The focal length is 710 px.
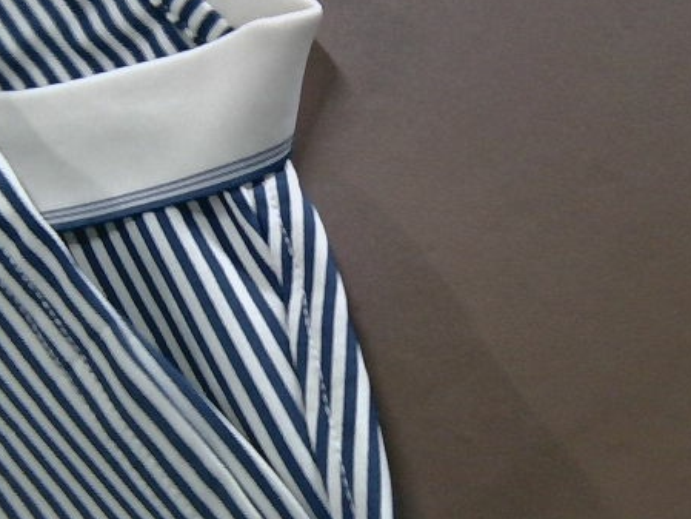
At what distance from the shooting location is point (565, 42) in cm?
19.6

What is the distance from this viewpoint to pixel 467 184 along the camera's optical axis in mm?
194

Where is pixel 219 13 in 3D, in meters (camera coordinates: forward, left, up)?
(0.195, 0.035, 0.067)

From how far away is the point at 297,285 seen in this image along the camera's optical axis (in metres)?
0.188

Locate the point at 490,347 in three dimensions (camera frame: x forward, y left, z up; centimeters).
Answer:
(18.9, -3.8, -2.3)

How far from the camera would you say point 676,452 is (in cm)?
18.0

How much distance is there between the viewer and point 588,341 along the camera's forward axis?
18.6 centimetres

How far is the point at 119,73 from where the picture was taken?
198 mm

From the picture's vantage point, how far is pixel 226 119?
19.0cm

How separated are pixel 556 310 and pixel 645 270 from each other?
2.5cm

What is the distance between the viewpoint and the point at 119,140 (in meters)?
0.196

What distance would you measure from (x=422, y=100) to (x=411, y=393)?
0.080 meters

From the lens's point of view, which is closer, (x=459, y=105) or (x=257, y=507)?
(x=257, y=507)

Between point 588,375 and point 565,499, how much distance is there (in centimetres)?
3.2

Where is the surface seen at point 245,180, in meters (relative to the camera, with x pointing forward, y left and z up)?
(0.191, 0.027, 0.021)

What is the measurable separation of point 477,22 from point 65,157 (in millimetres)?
121

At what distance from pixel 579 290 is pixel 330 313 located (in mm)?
66

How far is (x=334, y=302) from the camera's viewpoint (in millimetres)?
187

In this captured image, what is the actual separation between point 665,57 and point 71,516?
0.650 feet
